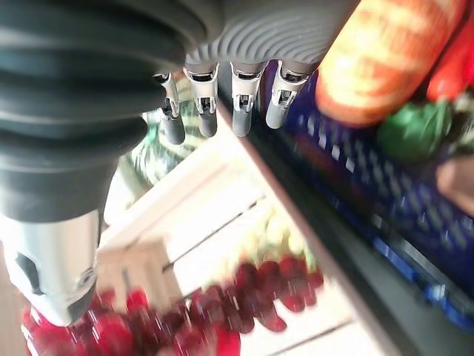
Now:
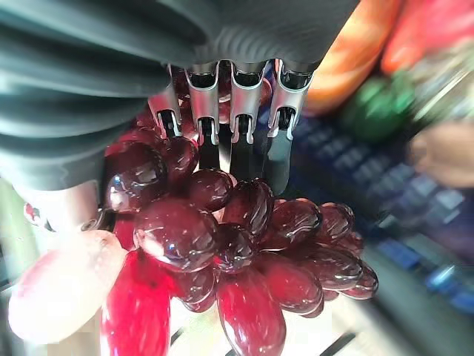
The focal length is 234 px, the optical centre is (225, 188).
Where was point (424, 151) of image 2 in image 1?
[450, 177]
